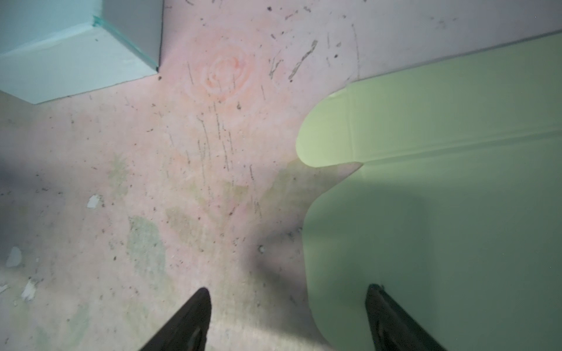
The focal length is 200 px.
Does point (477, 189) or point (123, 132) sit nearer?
point (477, 189)

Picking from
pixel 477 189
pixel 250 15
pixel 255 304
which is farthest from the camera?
pixel 250 15

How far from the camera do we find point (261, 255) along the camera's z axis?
119mm

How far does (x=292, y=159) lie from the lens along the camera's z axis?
0.12 meters

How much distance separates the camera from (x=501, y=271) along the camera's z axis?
90mm

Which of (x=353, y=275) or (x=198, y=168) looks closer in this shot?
(x=353, y=275)

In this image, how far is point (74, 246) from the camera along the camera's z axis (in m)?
0.16

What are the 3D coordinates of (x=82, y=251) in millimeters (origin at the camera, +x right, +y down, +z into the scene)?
(-160, 50, 156)

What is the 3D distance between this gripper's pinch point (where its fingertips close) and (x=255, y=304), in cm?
3.2

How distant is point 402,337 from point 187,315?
0.252 feet

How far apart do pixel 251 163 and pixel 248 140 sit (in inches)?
0.57

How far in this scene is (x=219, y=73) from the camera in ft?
0.46

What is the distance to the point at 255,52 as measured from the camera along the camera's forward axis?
5.32 inches

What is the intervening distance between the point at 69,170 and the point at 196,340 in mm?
188

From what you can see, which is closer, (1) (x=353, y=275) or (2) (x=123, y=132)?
(1) (x=353, y=275)

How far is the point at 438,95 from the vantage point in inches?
4.07

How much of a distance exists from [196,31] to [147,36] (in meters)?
0.04

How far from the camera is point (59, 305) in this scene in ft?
0.51

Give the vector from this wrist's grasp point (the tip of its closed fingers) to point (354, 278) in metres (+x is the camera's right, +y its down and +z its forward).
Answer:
(0.037, -0.004, 0.010)

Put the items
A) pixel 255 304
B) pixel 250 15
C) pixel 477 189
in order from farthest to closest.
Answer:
pixel 250 15, pixel 255 304, pixel 477 189

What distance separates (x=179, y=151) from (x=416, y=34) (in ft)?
0.53

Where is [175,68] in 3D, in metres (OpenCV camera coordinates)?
(-0.084, -0.083, 0.152)

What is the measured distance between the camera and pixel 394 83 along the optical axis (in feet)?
0.36

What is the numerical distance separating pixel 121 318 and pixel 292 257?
13.3 cm

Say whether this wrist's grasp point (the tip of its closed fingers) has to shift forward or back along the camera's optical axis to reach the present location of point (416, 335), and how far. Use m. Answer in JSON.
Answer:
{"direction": "back", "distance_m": 0.030}

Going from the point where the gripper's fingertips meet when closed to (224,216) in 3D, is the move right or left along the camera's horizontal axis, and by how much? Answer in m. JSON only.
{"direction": "left", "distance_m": 0.039}

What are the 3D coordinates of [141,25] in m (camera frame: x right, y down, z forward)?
(-0.105, -0.109, 0.145)
